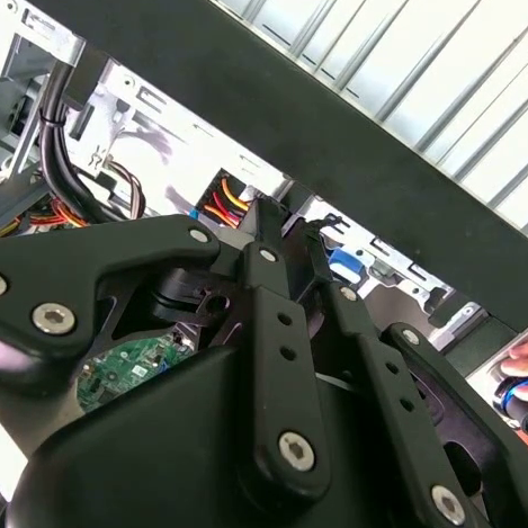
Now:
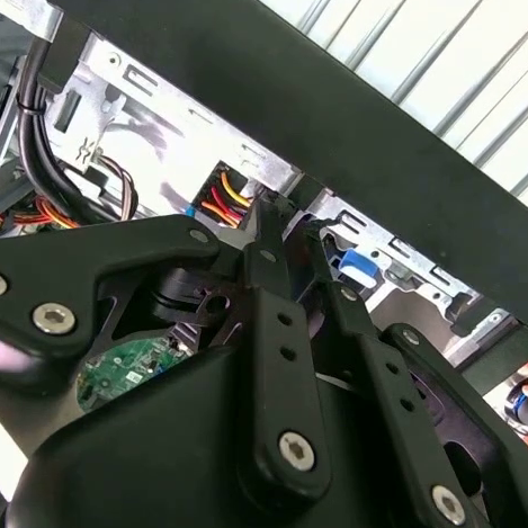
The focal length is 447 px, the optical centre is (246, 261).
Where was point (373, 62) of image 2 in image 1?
[365, 75]
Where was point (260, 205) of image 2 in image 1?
[259, 208]
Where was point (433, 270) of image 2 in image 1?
[411, 267]
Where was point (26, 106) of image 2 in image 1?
[48, 119]
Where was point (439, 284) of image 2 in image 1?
[417, 279]
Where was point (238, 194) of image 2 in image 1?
[237, 198]
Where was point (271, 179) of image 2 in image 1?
[266, 185]
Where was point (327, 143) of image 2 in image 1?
[314, 154]
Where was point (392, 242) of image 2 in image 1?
[373, 242]
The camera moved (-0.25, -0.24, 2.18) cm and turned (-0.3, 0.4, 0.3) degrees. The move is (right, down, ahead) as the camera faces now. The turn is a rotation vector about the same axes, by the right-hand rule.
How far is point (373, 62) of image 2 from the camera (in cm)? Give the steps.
Same point in image 1: (365, 75)
Lens distortion: small
With the camera's turn undone = (365, 75) rotated by (0.3, -0.4, -0.3) degrees = (361, 72)
Disparity in x = 361 − 373 = -12 px
Pixels from centre = 361 − 246 = 115 px
Depth = (focal length × move right − pixels from centre × move ahead) ÷ disparity = (447 × (-0.25) − 115 × 2.18) ÷ (-12) = (-111.75 − 250.7) ÷ (-12) = -362.45 ÷ (-12) = 30.2 cm
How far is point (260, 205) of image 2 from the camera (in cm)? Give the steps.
Same point in image 1: (259, 208)
Lens distortion: small
With the camera's turn undone = (259, 208) rotated by (0.3, -0.4, -0.3) degrees = (256, 206)
Disparity in x = 256 − 260 = -4 px, too small to triangulate
Depth ≈ 16.0 cm
